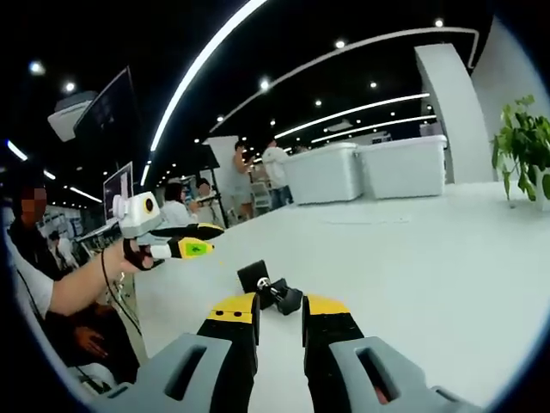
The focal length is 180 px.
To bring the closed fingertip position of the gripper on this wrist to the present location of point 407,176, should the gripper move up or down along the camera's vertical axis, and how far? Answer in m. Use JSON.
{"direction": "up", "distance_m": 0.181}

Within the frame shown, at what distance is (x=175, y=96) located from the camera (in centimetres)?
209.1

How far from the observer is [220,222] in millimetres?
2099

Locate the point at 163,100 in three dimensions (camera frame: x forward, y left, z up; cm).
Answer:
(228.0, 210.7, 189.6)

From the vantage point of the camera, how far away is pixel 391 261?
273mm

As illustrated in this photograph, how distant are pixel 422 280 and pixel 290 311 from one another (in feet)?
0.654

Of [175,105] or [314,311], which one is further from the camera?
[175,105]

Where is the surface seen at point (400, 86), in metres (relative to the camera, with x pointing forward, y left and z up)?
(3.085, -2.941, 3.037)

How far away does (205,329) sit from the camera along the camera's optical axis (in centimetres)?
6.4

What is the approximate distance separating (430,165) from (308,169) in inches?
23.38

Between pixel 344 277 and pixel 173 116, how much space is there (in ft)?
14.000

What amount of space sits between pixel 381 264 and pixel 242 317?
0.922ft

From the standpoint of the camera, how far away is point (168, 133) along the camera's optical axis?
356.1cm

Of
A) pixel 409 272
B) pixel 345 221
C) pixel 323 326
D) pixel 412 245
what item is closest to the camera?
pixel 323 326

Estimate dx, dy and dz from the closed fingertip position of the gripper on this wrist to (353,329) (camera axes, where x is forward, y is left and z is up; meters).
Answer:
(-0.068, -0.018, 0.004)

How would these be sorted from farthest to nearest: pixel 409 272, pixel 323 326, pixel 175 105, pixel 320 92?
pixel 320 92 → pixel 175 105 → pixel 409 272 → pixel 323 326

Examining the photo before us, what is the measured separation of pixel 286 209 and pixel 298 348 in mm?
853

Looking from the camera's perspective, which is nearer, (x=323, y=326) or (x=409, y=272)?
(x=323, y=326)

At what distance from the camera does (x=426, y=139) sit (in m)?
0.493

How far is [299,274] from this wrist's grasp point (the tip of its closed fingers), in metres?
0.203

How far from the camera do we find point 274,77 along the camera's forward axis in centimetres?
276.2

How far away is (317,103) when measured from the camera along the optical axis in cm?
407.0

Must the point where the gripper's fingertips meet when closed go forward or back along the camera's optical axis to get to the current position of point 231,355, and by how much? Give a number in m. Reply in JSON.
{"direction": "back", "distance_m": 0.078}

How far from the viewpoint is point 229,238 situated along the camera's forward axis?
650 millimetres

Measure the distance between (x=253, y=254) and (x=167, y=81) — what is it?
3.062 metres

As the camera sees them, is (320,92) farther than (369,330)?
Yes

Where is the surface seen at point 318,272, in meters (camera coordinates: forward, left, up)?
(0.312, -0.065, -0.118)
